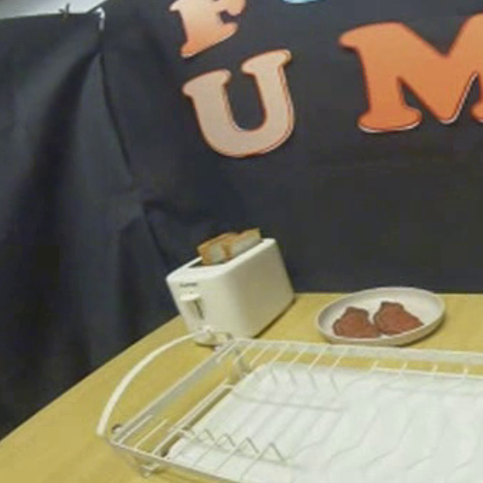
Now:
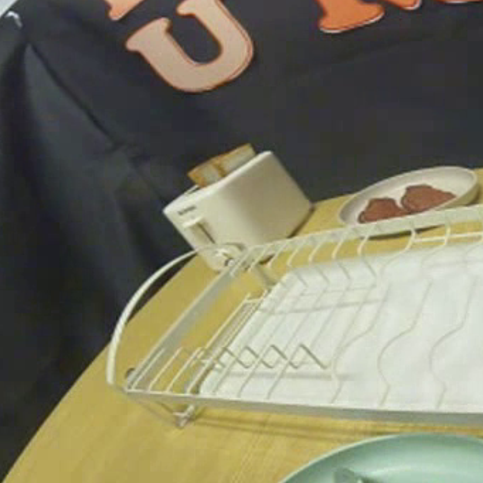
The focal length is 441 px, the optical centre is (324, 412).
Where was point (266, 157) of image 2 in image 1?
[269, 245]
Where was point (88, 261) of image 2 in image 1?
[73, 294]
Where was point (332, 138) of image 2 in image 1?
[332, 234]
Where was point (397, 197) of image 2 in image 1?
[371, 311]
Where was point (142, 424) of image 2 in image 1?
[108, 465]
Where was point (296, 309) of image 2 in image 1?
[266, 401]
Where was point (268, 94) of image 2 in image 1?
[291, 177]
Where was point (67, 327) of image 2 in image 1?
[45, 345]
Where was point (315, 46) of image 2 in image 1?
[348, 140]
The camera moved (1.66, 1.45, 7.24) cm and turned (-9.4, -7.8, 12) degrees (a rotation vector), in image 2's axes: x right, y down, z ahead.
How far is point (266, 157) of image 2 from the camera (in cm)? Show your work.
Same point in image 1: (269, 245)
Lens distortion: too large to triangulate
Depth: about 59.4 cm
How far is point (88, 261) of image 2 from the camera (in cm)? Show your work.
Same point in image 1: (73, 294)
Lens distortion: too large to triangulate
Depth: about 92.7 cm
